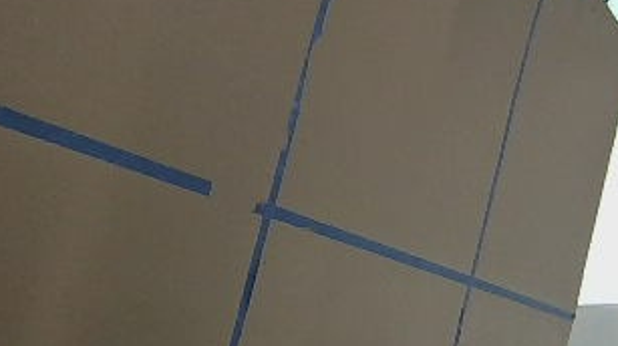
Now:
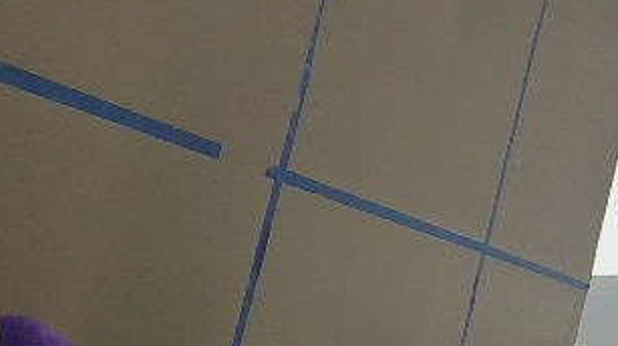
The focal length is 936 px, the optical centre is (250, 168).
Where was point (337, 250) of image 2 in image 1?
[324, 284]
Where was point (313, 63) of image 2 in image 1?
[301, 102]
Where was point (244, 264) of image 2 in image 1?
[233, 299]
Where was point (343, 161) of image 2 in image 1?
[331, 197]
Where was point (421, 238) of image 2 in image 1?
[408, 271]
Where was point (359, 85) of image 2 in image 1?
[347, 122]
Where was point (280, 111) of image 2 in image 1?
[270, 149]
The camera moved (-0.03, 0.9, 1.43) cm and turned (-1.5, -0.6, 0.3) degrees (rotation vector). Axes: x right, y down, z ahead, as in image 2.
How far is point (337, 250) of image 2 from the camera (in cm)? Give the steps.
Same point in image 1: (324, 284)
Lens distortion: small
Without the rotation = (324, 284) rotated by (1.5, 0.6, -0.3) degrees = (334, 259)
Shift in y = 259 - 250 = 9 px, too small to triangulate
Depth by eye ≈ 74.3 cm
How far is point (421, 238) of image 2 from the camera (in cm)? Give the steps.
Same point in image 1: (408, 271)
Lens distortion: small
Without the rotation = (408, 271) rotated by (1.5, 0.6, -0.3) degrees = (418, 246)
Shift in y = 246 - 238 = 8 px, too small to triangulate
Depth by eye ≈ 86.4 cm
